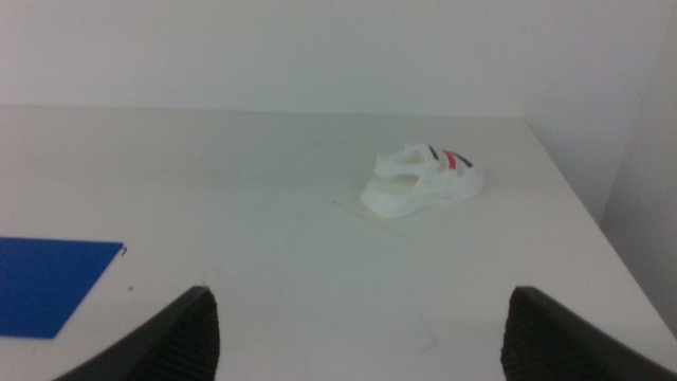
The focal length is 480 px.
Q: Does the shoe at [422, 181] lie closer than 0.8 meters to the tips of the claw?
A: Yes.
